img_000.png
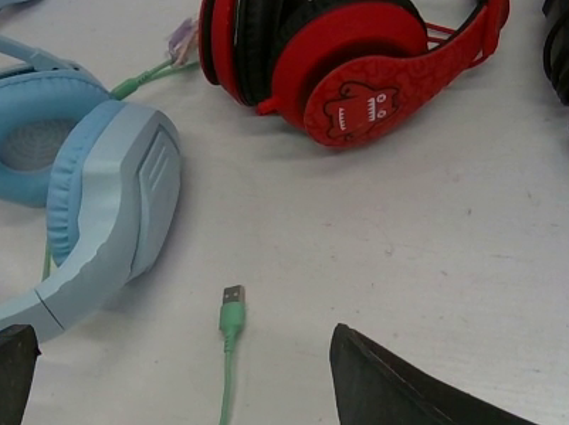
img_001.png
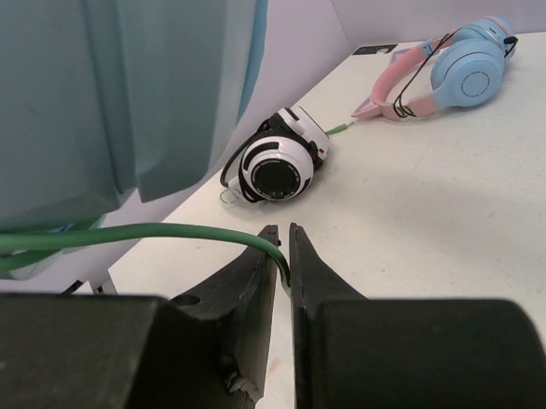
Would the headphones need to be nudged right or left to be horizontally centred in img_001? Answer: Left.
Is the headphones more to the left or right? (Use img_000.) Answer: Left.
